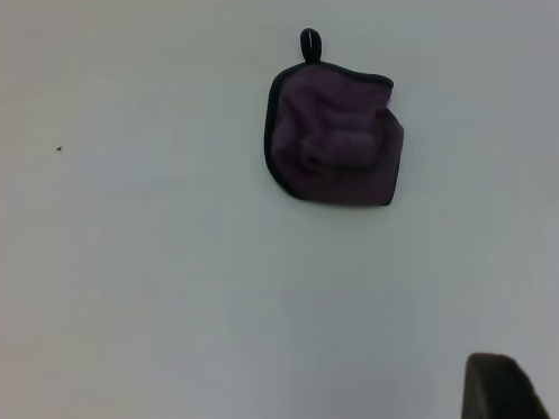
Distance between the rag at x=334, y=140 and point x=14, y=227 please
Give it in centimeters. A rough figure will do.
approx. 26 cm

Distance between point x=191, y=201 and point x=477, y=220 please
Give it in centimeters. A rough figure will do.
approx. 23 cm

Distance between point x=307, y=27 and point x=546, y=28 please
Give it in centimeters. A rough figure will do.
approx. 23 cm

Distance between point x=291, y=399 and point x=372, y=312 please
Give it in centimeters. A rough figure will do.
approx. 9 cm

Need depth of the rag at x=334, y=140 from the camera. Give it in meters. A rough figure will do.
approx. 0.56 m

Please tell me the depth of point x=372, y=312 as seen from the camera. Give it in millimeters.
approx. 508 mm

